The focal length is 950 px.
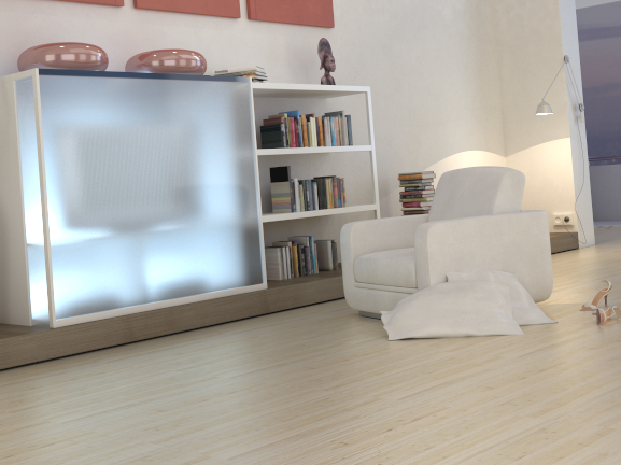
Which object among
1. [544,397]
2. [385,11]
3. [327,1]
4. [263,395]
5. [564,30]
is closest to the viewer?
[544,397]

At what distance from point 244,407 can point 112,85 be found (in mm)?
2397

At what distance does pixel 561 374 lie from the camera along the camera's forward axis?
398 centimetres

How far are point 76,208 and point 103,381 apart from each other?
1.19m

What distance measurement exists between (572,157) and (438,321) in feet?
16.6

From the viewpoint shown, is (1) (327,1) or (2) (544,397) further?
(1) (327,1)

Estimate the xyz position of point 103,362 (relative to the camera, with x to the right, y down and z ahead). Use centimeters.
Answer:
(-106, 66, 486)

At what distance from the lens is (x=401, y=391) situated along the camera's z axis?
383 centimetres

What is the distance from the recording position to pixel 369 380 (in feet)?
13.3

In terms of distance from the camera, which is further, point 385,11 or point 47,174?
point 385,11

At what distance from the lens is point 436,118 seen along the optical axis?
9.08 metres

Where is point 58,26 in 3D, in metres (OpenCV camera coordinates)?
(-1.59, -1.30, 5.86)

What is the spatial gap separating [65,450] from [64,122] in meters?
2.36

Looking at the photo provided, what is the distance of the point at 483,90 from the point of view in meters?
9.74

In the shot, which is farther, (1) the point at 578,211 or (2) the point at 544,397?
(1) the point at 578,211

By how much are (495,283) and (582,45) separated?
11587 mm

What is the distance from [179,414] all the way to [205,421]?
0.54 ft

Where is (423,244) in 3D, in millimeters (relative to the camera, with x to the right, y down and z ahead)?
(606, 63, 5262)

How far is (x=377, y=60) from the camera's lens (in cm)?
840

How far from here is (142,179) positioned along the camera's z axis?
551 centimetres

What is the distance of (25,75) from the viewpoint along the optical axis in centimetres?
502

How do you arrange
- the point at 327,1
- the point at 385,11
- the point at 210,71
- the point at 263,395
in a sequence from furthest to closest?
the point at 385,11 > the point at 327,1 > the point at 210,71 > the point at 263,395

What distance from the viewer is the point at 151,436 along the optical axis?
334 cm
